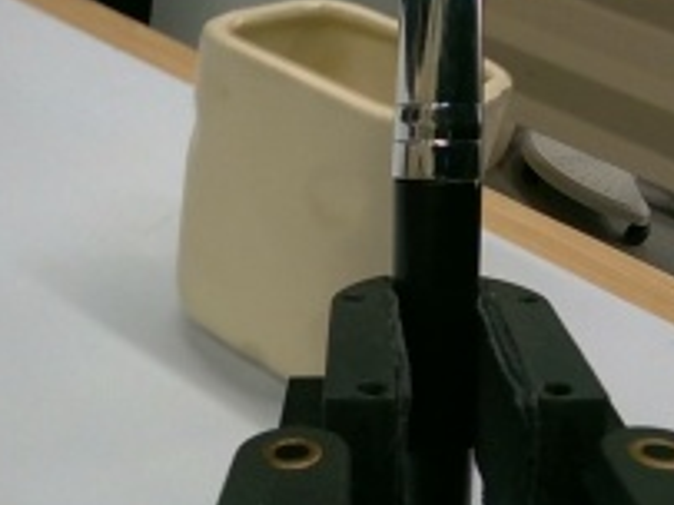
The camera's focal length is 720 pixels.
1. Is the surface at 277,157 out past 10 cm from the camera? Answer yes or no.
yes
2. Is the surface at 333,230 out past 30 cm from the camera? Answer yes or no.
no
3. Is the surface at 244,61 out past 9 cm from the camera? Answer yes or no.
yes
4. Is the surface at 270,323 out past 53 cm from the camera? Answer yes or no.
no
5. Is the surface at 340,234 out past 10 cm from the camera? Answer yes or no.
yes
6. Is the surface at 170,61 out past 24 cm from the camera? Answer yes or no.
yes
